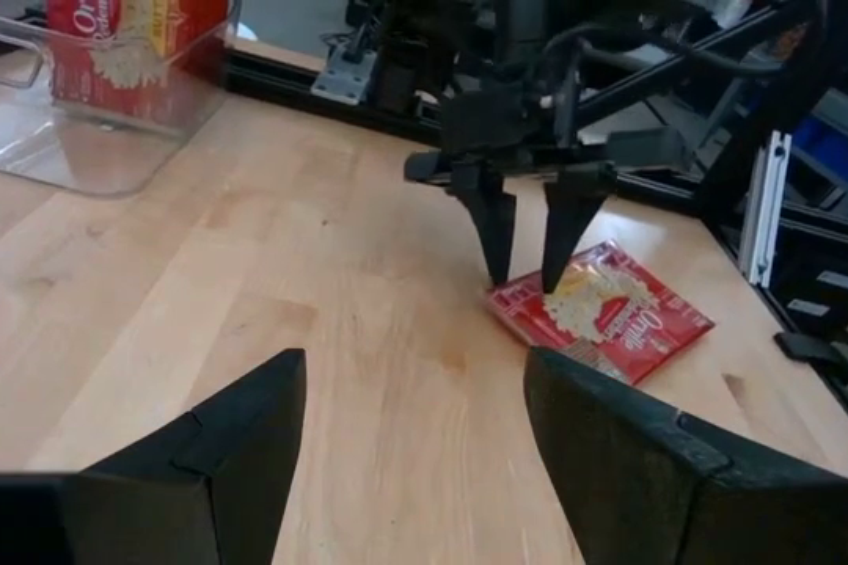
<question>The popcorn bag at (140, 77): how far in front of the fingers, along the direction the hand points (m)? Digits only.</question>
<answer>0.290</answer>
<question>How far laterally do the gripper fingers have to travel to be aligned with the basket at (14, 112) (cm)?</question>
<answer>left 28.3</answer>
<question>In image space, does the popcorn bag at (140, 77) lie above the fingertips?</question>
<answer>Yes</answer>
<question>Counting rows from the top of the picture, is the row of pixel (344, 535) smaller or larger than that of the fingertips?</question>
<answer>Larger</answer>
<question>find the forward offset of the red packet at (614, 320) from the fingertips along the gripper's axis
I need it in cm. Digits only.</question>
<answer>21.6</answer>
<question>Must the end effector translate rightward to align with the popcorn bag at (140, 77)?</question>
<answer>No</answer>
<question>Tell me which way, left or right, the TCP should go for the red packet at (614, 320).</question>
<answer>right</answer>
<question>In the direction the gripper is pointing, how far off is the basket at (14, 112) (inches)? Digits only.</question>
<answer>12.2</answer>
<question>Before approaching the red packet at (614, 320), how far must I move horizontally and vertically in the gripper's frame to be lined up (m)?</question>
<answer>right 0.153 and down 0.082</answer>
